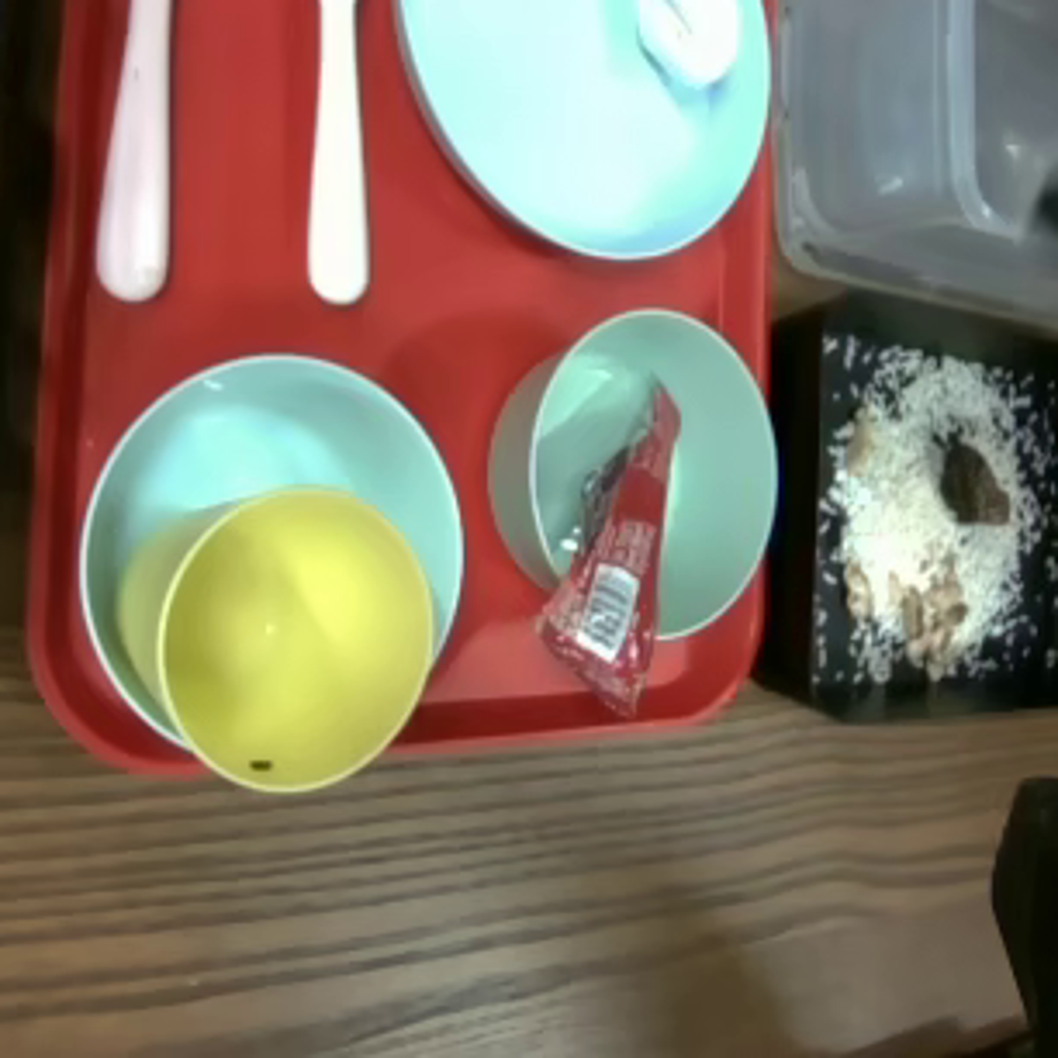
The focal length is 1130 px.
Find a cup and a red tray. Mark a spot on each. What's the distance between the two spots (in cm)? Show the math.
Cup: at (278, 613), depth ≈ 29.9 cm
Red tray: at (478, 302), depth ≈ 42.1 cm
Offset in the image plane ≈ 11.2 cm
Depth offset = 42.1 − 29.9 = 12.2 cm
Total distance = √(offset in the image plane² + depth offset²) = √(11.2² + 12.2²) = 16.6 cm
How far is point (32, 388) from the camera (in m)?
0.335
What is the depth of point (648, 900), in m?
0.458
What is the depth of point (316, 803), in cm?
38.1
